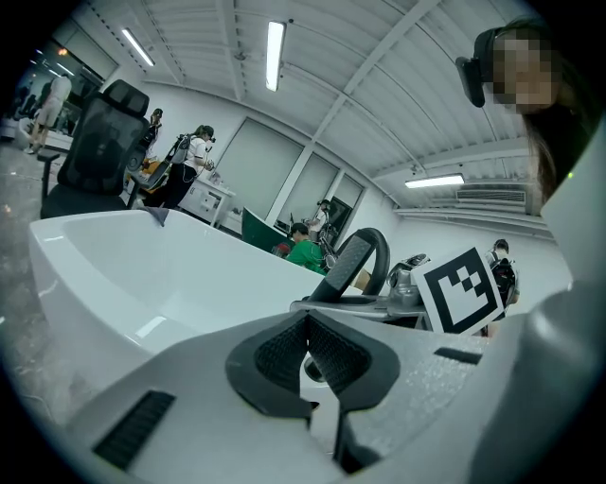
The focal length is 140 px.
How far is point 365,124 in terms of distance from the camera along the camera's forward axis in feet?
6.354

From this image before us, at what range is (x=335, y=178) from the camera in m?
3.343

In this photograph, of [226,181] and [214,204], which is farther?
[226,181]

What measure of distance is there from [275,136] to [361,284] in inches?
144.73

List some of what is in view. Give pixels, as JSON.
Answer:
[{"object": "spout", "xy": [399, 280]}]

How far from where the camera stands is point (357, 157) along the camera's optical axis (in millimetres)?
2993

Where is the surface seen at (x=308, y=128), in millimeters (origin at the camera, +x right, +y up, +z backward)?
(75, 2504, -2670)

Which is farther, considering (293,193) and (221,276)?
(293,193)

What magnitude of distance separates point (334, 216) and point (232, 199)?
2.468 metres

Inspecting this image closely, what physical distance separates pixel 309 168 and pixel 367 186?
1.628 m

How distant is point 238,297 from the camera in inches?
27.28

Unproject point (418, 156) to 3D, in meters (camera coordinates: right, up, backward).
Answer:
(2.038, 1.533, -1.949)

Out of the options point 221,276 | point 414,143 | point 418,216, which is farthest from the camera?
point 418,216

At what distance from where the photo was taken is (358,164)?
122.60 inches

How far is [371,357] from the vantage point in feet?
0.263

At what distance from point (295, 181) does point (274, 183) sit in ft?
1.631

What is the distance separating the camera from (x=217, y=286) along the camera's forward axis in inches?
25.40

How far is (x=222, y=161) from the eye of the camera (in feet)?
8.843
